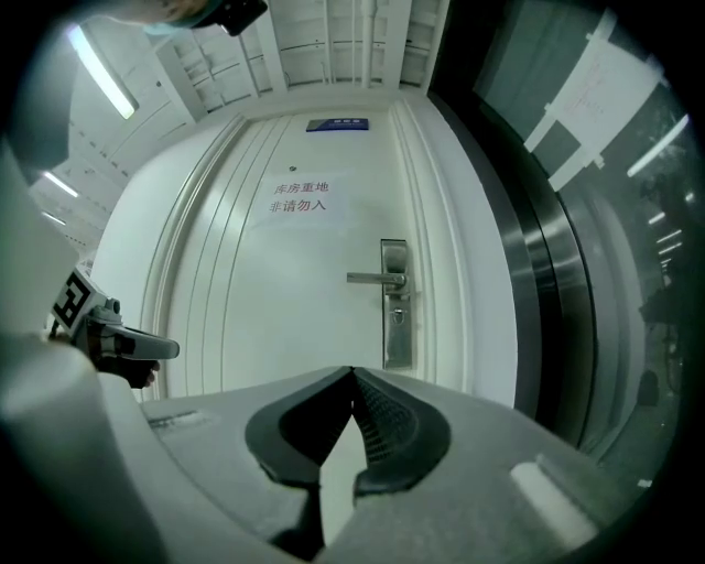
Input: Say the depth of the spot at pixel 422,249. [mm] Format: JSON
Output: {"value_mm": 398}
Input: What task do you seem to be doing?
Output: Probably approaching something to open it
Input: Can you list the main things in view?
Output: White door, metal handle, blue sign, red-lettered notice, black gripper fingers, ceiling lights, glass panel with paper
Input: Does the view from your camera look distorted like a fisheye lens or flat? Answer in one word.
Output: Fisheye
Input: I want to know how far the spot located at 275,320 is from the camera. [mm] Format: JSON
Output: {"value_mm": 390}
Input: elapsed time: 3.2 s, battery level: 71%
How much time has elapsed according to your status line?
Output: 3.2 seconds have elapsed.
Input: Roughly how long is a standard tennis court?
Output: About 24 metres
